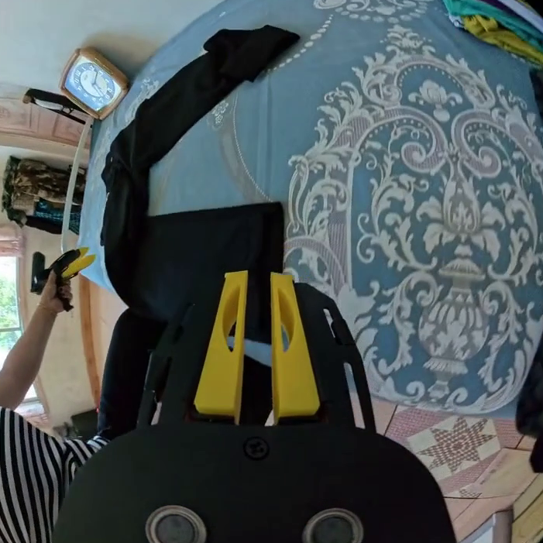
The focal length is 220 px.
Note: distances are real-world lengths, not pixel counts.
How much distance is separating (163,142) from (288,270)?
38.1 cm

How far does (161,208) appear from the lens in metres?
0.372

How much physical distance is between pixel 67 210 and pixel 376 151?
1.206 metres

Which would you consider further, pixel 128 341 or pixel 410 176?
pixel 128 341

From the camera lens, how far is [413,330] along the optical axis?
0.524 feet

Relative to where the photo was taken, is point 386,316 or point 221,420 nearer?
point 221,420

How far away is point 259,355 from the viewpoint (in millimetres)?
253

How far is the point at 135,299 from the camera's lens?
392mm

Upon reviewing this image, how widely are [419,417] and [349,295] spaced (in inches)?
26.72

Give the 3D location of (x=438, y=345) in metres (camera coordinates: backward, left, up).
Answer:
(-0.147, -0.142, -0.060)

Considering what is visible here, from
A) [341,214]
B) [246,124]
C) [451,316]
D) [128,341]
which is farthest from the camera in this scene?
[128,341]

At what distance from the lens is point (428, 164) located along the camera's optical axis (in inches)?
6.15

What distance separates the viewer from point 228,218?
0.897 feet

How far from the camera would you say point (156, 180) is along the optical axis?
1.288 ft

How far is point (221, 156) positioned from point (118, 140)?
445 mm

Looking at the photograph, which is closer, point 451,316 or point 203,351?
point 203,351

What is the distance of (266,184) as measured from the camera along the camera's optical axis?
0.814 ft

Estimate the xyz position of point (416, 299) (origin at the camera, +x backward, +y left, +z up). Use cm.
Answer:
(-16.1, -12.2, -2.2)

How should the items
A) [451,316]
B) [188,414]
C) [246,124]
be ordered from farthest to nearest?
[246,124] > [451,316] > [188,414]

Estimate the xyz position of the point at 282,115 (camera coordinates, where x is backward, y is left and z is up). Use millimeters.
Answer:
(-238, -17, 198)

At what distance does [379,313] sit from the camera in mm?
176

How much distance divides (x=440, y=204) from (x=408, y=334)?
0.114 meters

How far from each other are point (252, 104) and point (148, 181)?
288mm
